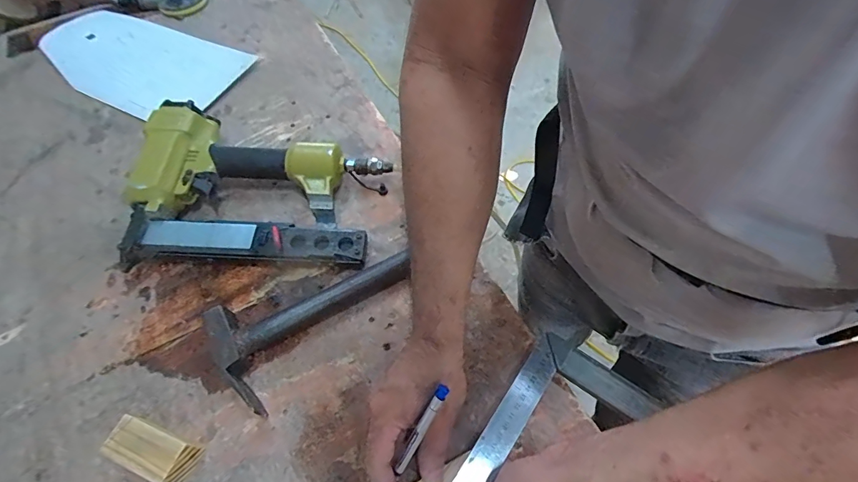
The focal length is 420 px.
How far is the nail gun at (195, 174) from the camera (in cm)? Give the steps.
Endpoints: (130, 172), (392, 170)
Physical size: about 33.9 cm
Size in the image = sqrt((392 - 130)^2 + (172 - 170)^2) = 262 px
Depth = focal length * physical size / size in the image = 420 * 33.9 / 262 = 54.3 cm
